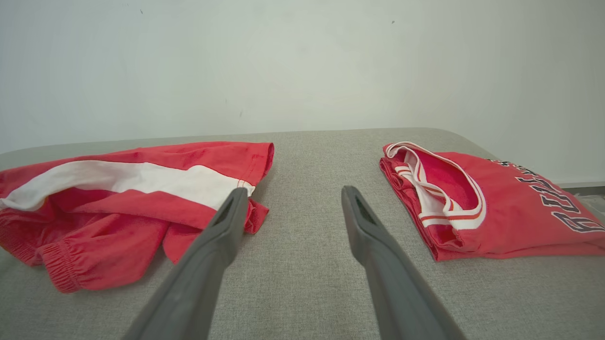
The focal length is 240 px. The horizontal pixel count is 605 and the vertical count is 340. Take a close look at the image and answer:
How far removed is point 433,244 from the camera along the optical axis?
0.680 feet

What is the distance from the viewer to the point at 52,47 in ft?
1.825

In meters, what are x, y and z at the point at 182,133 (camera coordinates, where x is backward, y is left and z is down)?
(-0.664, 0.334, -0.102)

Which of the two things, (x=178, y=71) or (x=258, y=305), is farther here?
(x=178, y=71)

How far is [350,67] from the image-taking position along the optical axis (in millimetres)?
606

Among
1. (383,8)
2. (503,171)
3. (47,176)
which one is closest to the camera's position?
(47,176)

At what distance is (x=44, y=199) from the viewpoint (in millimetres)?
202

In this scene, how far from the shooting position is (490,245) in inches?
7.54

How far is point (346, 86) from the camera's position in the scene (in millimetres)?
625

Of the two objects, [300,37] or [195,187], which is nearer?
[195,187]

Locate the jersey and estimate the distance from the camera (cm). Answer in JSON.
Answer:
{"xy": [500, 203], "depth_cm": 22.3}

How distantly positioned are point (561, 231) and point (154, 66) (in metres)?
0.783

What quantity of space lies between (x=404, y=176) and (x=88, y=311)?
13.01 inches

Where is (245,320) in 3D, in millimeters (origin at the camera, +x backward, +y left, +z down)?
(-170, 43, 114)

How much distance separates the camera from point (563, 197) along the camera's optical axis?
24.7cm

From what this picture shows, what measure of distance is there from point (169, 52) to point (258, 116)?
25.5 centimetres

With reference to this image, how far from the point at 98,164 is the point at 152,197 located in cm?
7.8

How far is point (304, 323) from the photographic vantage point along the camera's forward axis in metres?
0.168

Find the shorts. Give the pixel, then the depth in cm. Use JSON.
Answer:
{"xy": [129, 178], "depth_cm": 23.6}
